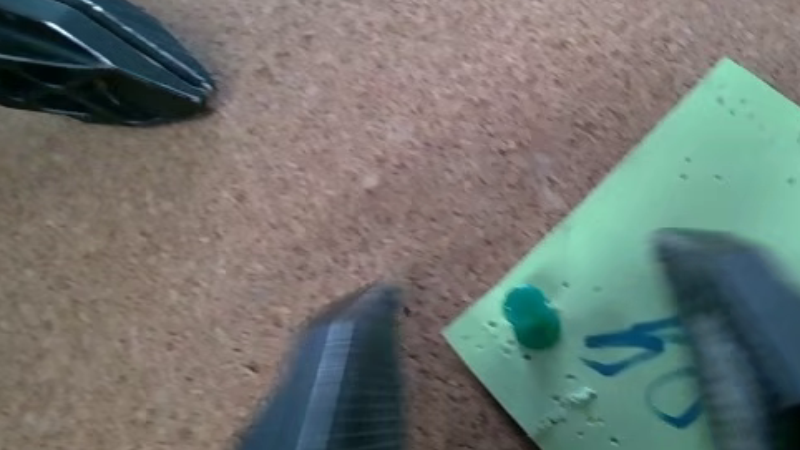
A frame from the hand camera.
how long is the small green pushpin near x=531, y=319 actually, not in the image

13mm

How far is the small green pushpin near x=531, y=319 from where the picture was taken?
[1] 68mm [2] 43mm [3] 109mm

[3] 109mm

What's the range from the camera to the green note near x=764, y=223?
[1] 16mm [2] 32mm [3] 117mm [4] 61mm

[3] 117mm

